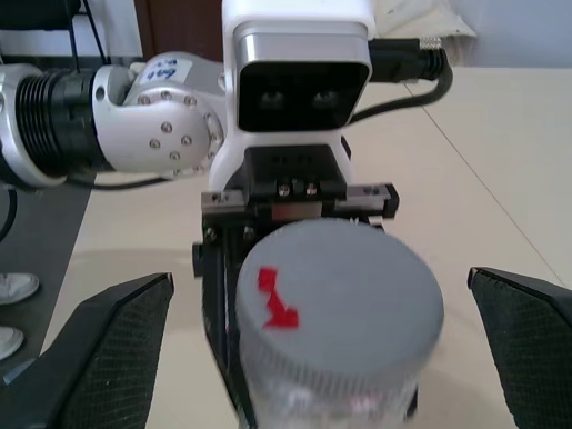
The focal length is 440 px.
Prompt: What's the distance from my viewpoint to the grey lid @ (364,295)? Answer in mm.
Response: Its depth is about 90 mm.

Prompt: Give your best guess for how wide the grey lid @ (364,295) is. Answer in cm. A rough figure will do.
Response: About 4 cm, judging by the image.

